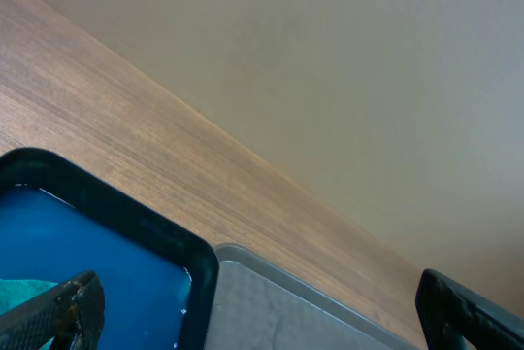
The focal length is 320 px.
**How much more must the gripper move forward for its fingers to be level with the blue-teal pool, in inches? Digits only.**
4.5

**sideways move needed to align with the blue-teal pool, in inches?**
left by 6.7

